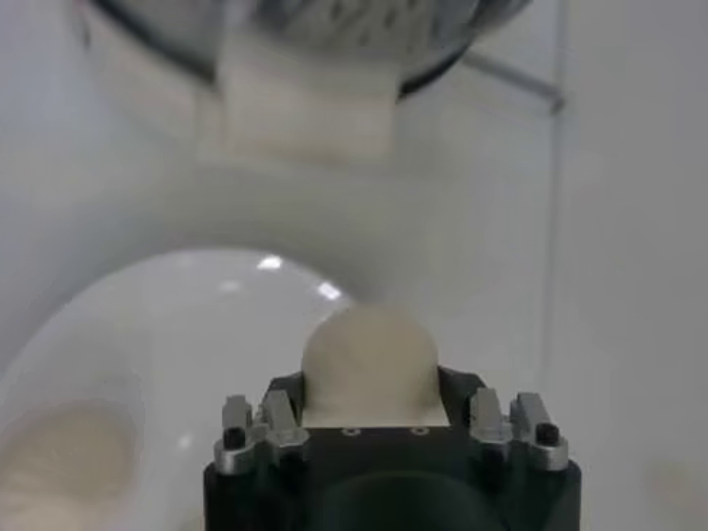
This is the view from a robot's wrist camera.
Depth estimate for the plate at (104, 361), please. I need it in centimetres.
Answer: 33.8 centimetres
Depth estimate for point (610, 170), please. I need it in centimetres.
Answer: 54.9 centimetres
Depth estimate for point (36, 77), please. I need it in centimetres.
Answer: 34.4 centimetres
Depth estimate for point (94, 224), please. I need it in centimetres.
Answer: 35.1 centimetres
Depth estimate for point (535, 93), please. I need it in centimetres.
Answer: 51.5 centimetres
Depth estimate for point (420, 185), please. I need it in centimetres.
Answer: 45.6 centimetres
